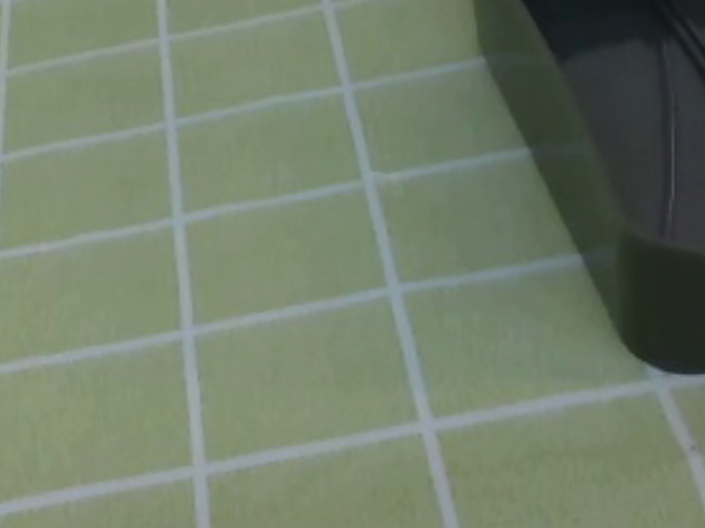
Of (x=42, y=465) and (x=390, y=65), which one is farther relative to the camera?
(x=390, y=65)

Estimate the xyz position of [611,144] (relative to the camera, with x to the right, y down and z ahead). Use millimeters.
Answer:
(62, -29, 373)

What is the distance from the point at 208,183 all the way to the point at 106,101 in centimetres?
4.9

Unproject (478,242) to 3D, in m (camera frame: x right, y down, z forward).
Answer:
(0.028, -0.005, 0.351)

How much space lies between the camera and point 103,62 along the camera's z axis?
0.423m

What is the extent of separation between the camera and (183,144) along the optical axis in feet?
1.283

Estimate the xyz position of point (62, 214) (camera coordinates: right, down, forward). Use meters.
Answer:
(-0.071, -0.012, 0.378)

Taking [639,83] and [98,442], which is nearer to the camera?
[98,442]

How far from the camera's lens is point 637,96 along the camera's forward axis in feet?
1.265

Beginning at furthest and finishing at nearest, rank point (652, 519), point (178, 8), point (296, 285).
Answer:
point (178, 8)
point (296, 285)
point (652, 519)

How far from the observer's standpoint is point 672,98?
0.383 m

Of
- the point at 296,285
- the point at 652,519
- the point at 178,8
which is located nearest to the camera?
the point at 652,519

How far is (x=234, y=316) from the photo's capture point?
0.344 metres

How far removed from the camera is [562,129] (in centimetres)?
34.0

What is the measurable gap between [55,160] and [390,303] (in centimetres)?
10.6

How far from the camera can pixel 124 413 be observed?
0.327 metres

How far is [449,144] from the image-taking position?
377mm

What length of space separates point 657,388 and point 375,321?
0.200 feet

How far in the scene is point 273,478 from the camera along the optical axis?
1.015 feet

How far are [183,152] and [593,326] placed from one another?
0.389ft

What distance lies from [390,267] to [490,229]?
25 mm

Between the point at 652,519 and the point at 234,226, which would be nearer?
the point at 652,519

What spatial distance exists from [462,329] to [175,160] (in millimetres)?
96
